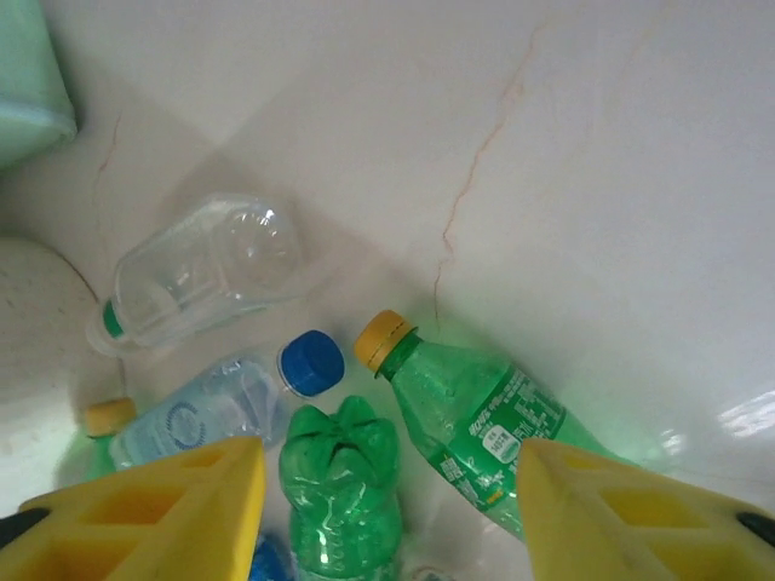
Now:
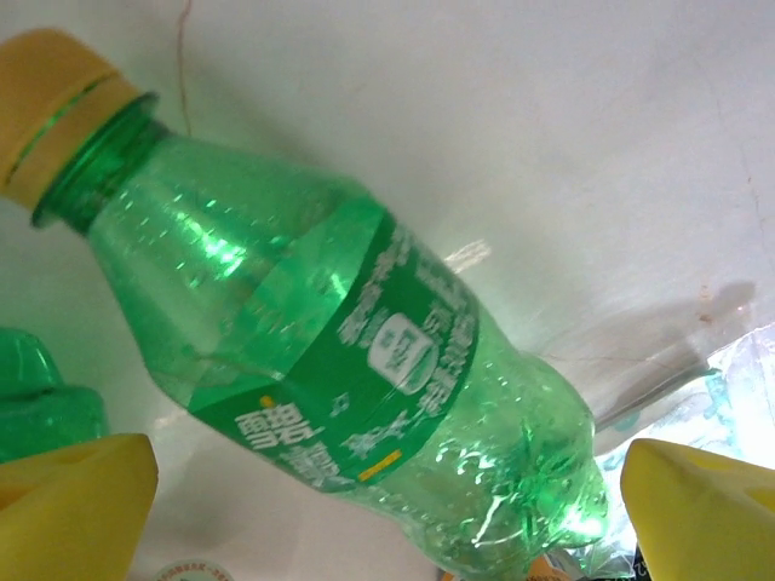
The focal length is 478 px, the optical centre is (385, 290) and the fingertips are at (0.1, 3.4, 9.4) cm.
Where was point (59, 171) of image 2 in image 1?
[384, 359]
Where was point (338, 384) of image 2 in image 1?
[468, 451]
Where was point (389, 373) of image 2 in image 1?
[492, 451]
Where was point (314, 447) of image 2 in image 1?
[465, 481]
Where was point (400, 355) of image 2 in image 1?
[498, 444]
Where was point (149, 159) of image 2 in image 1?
[414, 351]
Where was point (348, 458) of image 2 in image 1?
[479, 489]
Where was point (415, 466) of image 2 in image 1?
[510, 500]
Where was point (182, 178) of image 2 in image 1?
[424, 358]
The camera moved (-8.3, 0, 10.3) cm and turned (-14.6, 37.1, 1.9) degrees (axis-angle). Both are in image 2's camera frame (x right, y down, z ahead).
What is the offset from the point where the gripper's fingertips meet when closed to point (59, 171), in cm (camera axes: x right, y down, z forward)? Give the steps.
In image 1: (384, 359)
Lens distortion: small
With the camera's turn undone = (384, 359) rotated by (14.6, -37.1, -1.9) degrees = (22, 240)
Disparity in y = 240 - 171 = 69 px
Pixels from centre = 240 - 290 = -50 px
Depth = (focal length * move down - pixels from centre * move ahead) / disparity = (478 * 0 - (-50) * 10.3) / 69 = (0 - (-515)) / 69 = 515 / 69 = 7.5 cm
Right of the camera = (x - centre x) * depth / focal length = (59 - 385) * 7.5 / 478 = -5.1 cm
Down from the camera = (y - centre y) * depth / focal length = (171 - 290) * 7.5 / 478 = -1.9 cm
Offset = (right, down, depth) - fingertips = (-5.1, -1.9, 7.5) - (0.1, 3.4, 9.4) = (-5.2, -5.3, -1.9) cm
Between the fingers? no
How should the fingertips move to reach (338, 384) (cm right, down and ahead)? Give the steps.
In image 1: (468, 451)
Lens distortion: small
With the camera's turn undone = (468, 451) rotated by (14.6, -37.1, -1.9) degrees = (145, 331)
Disparity in x = 145 - 338 = -193 px
Pixels from centre = 145 - 385 = -240 px
Depth = (focal length * move right - pixels from centre * move ahead) / disparity = (478 * (-8.3) - (-240) * 10.3) / (-193) = (-3967.4 - (-2472)) / (-193) = -1495.4 / (-193) = 7.7 cm
Right of the camera = (x - centre x) * depth / focal length = (338 - 385) * 7.7 / 478 = -0.8 cm
Down from the camera = (y - centre y) * depth / focal length = (384 - 290) * 7.7 / 478 = 1.5 cm
Offset = (right, down, depth) - fingertips = (-0.8, 1.5, 7.7) - (0.1, 3.4, 9.4) = (-0.9, -1.9, -1.7) cm
Between the fingers? no
